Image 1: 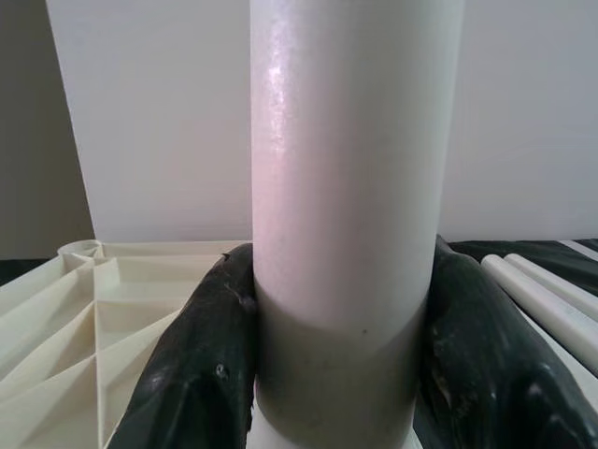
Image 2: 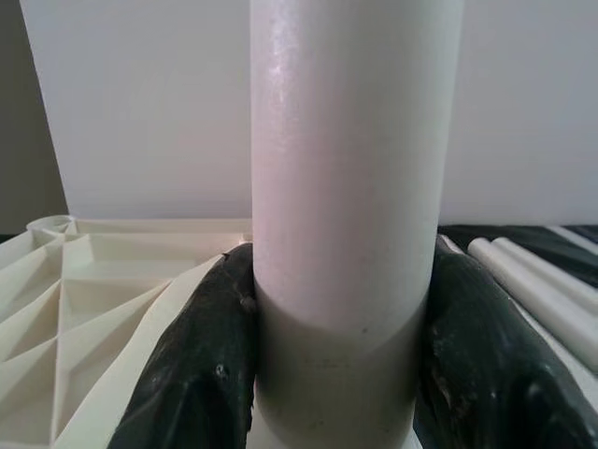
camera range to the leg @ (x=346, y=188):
2 inches
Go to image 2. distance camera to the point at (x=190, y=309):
3 inches
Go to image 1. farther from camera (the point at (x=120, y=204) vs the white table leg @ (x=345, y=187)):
The point at (x=120, y=204)
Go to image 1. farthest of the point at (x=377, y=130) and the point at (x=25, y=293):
The point at (x=25, y=293)
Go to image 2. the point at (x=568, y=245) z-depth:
20 inches
